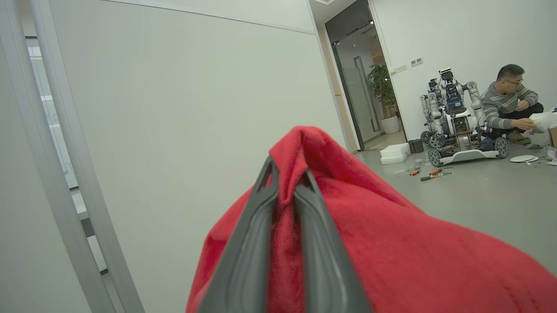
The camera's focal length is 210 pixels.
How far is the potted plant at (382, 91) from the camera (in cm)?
451.6
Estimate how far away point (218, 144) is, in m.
0.627
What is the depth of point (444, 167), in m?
2.231
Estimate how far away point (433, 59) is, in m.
3.119
